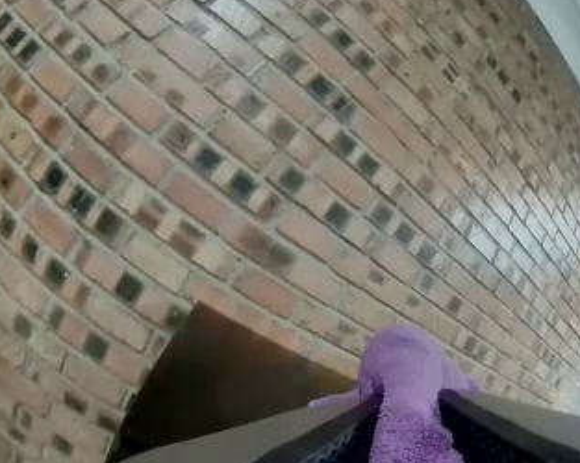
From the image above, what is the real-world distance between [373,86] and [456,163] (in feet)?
0.884

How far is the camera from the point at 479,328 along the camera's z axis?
0.578 m

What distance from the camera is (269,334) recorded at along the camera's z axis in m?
0.507

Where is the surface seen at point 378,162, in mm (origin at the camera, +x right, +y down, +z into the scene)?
(173, -144, 543)

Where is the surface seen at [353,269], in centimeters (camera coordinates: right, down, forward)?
(11.8, 7.4, 53.1)

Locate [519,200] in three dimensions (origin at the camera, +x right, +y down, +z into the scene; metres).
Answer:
(0.636, -0.098, 0.607)

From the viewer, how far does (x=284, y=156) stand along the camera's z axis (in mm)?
515

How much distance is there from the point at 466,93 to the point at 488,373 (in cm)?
78.7

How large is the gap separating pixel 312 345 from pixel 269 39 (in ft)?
1.933

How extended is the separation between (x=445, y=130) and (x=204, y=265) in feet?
1.921

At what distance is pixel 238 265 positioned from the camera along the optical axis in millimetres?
502

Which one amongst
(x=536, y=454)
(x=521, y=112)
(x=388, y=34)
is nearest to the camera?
(x=536, y=454)

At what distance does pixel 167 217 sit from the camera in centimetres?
48.7

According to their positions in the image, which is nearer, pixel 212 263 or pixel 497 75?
pixel 212 263

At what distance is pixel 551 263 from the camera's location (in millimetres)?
632

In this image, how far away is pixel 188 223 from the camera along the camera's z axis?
1.612ft

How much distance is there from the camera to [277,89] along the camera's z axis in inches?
20.25

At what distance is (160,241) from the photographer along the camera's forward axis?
485 millimetres

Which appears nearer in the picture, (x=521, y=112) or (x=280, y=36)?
(x=280, y=36)

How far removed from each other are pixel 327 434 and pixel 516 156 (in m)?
0.870

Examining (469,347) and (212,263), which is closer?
(212,263)

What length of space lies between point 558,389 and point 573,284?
449 mm

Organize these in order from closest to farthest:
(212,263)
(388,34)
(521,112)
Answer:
(212,263)
(388,34)
(521,112)
